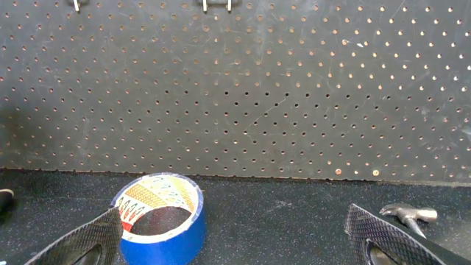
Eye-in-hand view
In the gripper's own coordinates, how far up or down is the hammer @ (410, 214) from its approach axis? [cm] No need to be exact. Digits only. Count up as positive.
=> -12
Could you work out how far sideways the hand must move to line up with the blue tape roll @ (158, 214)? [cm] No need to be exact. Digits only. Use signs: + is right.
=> -9
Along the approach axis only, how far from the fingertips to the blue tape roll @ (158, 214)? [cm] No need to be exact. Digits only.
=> 13
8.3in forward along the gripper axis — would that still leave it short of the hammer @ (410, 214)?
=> No.
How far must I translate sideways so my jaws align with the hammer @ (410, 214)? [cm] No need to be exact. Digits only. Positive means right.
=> +19
